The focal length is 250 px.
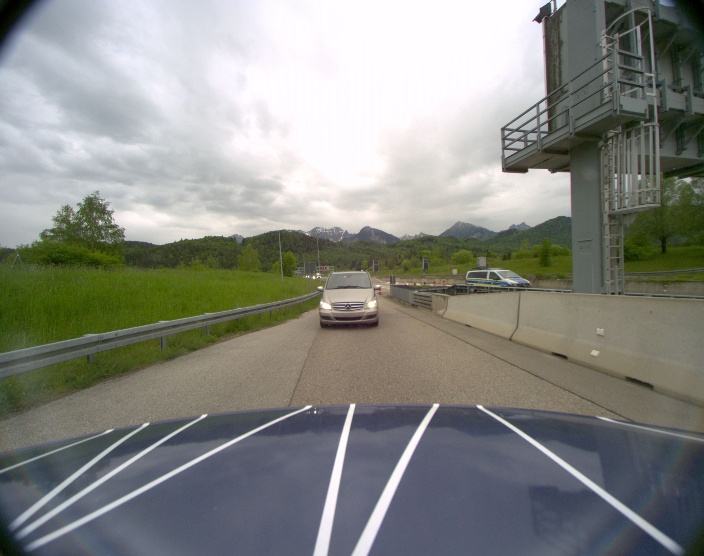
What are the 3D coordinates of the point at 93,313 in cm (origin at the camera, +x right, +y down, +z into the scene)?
(-710, 90, 675)

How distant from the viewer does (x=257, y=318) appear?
8.72m

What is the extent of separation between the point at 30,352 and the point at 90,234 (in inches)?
1430

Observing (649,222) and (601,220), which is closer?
(601,220)

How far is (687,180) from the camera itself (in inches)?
372

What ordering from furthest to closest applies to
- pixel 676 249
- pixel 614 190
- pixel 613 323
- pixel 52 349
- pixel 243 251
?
pixel 243 251 > pixel 676 249 > pixel 614 190 > pixel 52 349 > pixel 613 323

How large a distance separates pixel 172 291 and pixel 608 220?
47.5ft

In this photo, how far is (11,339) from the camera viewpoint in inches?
196

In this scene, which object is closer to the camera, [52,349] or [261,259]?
[52,349]

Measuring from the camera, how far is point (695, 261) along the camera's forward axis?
29.2 meters

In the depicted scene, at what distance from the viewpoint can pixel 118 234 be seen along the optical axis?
31.9 meters

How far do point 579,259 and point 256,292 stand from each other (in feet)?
50.0

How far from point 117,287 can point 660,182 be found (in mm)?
16498

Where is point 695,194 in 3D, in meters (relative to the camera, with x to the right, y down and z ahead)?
(41.29, -10.36, 29.87)

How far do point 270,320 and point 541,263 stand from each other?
54.0 meters

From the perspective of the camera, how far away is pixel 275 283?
75.0 ft

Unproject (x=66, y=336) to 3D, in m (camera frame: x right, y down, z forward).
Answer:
(-6.62, 1.29, 5.71)

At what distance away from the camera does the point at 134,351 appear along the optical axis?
4.60m

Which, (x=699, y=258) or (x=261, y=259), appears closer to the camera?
(x=699, y=258)

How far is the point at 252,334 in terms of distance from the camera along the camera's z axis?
26.4 feet

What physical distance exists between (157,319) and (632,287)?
25.9m

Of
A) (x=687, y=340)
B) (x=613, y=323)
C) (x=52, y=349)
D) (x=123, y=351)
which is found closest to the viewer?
(x=687, y=340)

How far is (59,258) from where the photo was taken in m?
14.9
